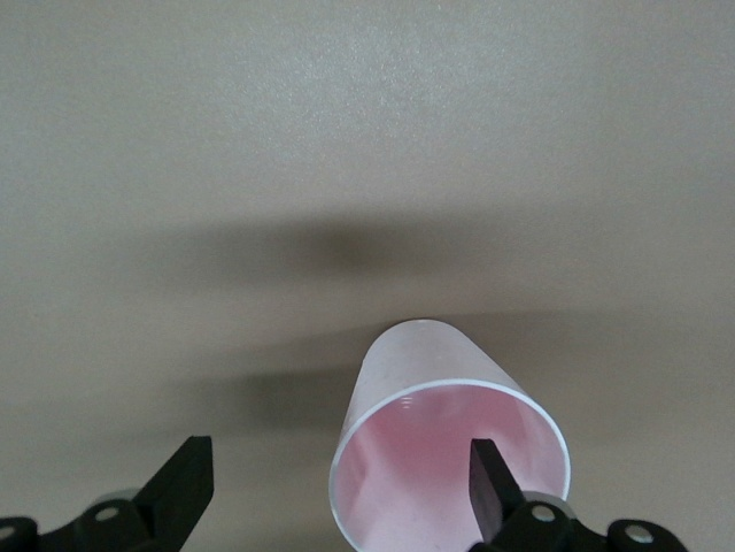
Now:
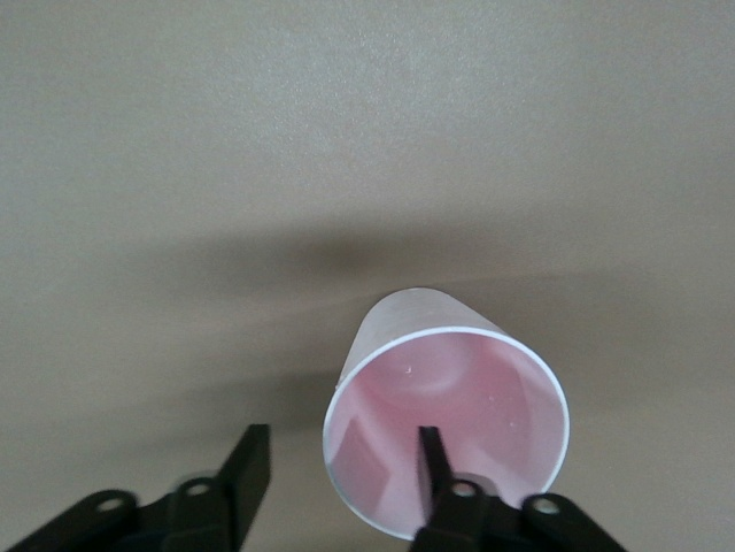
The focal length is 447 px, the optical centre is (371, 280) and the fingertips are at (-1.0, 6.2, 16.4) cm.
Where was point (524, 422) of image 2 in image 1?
[523, 465]
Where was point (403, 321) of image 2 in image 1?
[413, 365]
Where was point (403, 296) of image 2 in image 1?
[411, 330]
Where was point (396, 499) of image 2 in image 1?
[395, 535]
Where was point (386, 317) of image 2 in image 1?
[395, 357]
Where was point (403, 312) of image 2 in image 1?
[412, 352]
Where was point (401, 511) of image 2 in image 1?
[400, 549]
